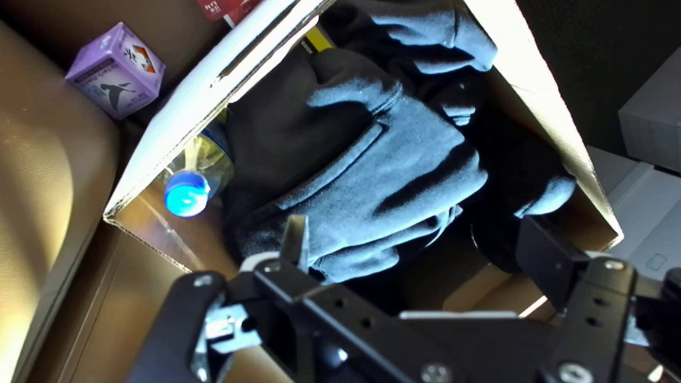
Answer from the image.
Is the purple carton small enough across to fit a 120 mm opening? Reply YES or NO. YES.
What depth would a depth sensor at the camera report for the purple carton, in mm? The depth is 393 mm.
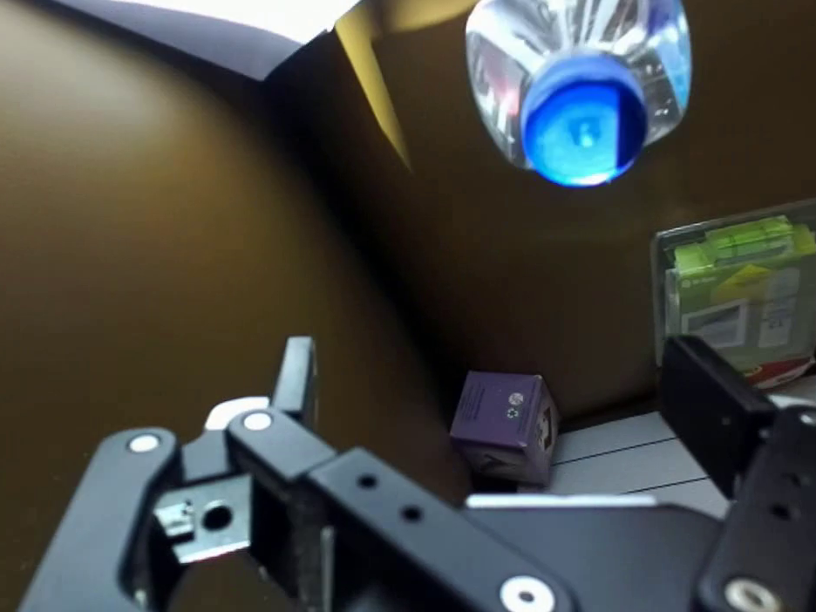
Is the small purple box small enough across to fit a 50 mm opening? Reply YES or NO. NO.
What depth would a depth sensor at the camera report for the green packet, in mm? The depth is 362 mm.
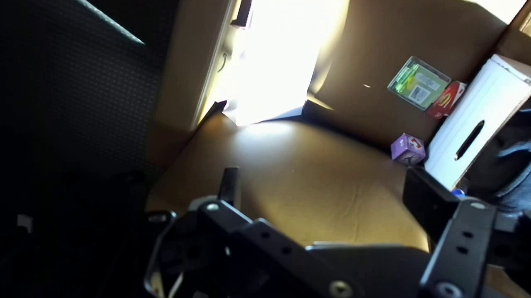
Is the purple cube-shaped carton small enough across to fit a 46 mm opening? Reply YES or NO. NO.
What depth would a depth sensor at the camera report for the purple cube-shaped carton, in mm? The depth is 821 mm.
